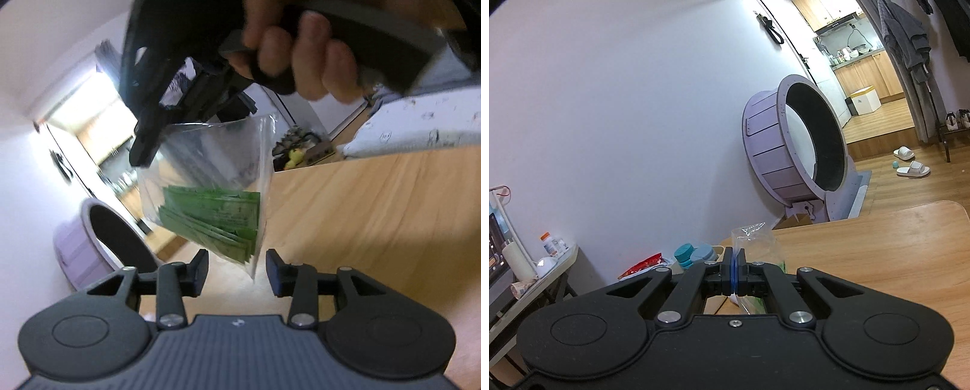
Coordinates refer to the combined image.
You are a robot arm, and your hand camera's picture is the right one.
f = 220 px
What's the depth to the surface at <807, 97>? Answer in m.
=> 1.400m.
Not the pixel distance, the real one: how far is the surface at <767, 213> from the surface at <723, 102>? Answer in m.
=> 0.763m.
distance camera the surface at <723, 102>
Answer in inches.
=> 51.4in.
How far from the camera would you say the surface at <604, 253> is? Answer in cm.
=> 80.9cm.
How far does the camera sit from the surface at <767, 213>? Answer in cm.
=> 143.8cm.
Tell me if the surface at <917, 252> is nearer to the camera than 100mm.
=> No.
